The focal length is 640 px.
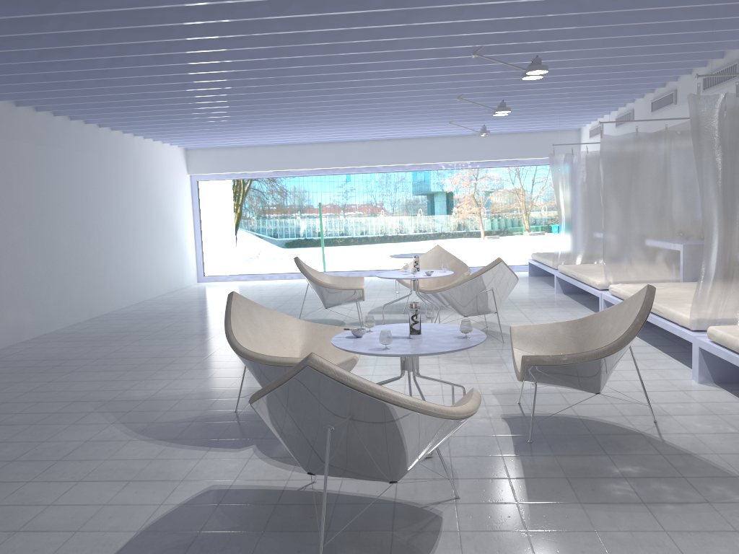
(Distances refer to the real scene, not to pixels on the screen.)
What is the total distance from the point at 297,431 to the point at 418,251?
1109 centimetres

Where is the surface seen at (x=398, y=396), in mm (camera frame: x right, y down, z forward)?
(97, 398, 2133)

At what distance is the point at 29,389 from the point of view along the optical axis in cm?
473

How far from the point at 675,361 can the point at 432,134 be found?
6.93 metres

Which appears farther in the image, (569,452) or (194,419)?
(194,419)

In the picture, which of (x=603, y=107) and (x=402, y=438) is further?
(x=603, y=107)

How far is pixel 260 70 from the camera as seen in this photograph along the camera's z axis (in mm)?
5813

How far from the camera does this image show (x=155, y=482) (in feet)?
9.75

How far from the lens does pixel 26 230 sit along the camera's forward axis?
22.5 ft

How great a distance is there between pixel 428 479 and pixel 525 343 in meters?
1.29

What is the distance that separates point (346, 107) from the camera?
25.8 ft

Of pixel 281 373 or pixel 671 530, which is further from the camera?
pixel 281 373

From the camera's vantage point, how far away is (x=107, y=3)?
3.77 meters

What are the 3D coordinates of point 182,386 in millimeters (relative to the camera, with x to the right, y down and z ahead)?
(-1355, 794, 4648)

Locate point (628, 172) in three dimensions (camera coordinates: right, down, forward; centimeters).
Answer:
(253, -102, 626)

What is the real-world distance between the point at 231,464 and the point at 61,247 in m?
5.42

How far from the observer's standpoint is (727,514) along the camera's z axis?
2.45 meters

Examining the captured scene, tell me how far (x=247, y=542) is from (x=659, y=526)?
154 cm

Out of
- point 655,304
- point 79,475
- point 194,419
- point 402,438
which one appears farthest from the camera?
point 655,304

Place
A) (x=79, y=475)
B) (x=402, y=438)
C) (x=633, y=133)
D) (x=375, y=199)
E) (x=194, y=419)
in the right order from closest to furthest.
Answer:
(x=402, y=438), (x=79, y=475), (x=194, y=419), (x=633, y=133), (x=375, y=199)

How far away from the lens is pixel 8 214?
6.56 m

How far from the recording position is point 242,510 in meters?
2.65

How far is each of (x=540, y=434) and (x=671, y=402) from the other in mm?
999
